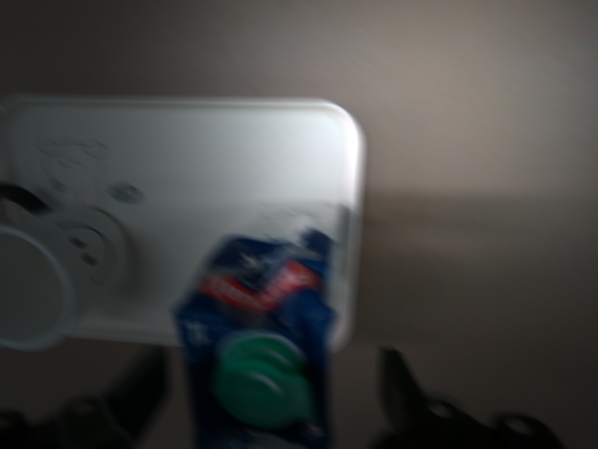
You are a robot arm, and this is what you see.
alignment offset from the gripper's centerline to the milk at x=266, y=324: 2 millimeters left and 27 millimeters up.
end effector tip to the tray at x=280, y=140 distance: 183 millimeters.
